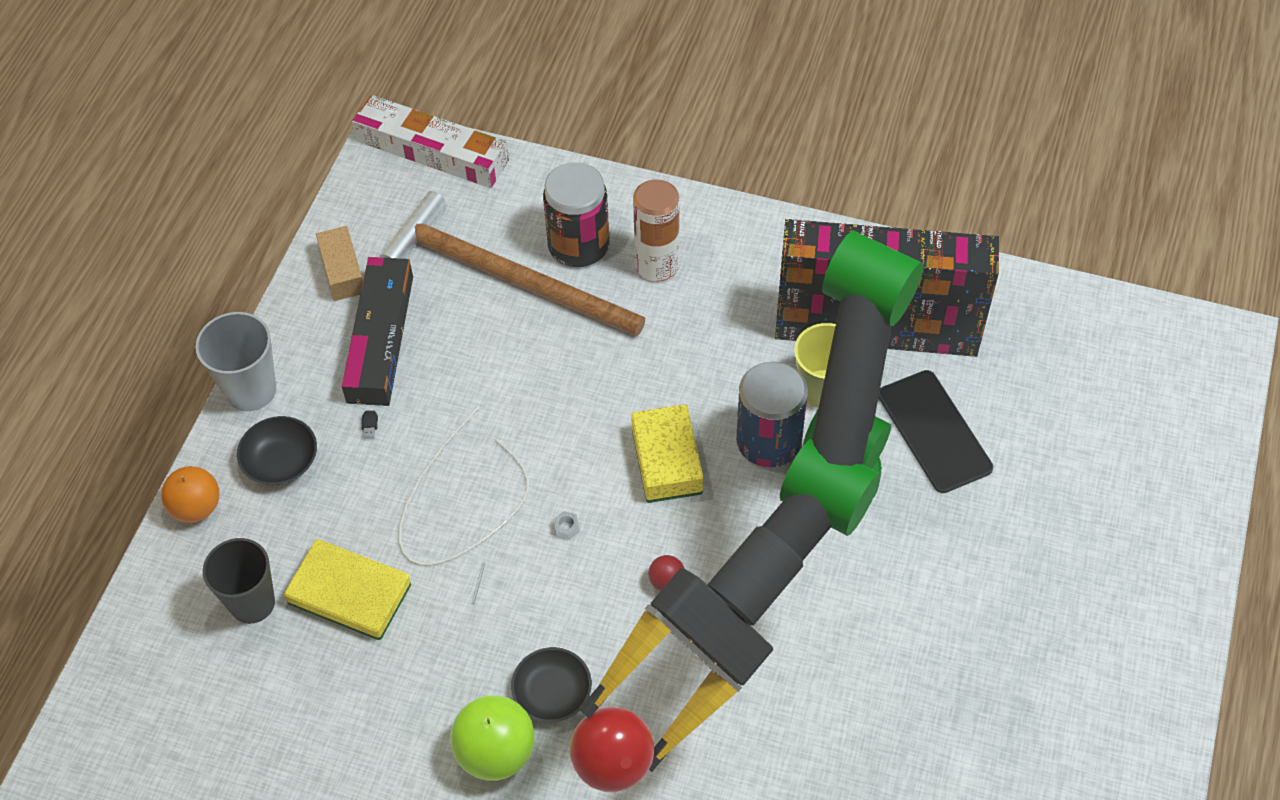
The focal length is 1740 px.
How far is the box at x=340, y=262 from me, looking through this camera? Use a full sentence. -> The picture puts the box at x=340, y=262 at a depth of 2.07 metres.
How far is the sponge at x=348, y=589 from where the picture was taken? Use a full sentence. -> The picture puts the sponge at x=348, y=589 at a depth of 1.84 metres.
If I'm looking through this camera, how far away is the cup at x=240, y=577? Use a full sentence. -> The cup at x=240, y=577 lies at roughly 1.86 metres from the camera.
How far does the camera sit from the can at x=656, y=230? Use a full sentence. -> The can at x=656, y=230 appears at a camera distance of 2.00 metres.
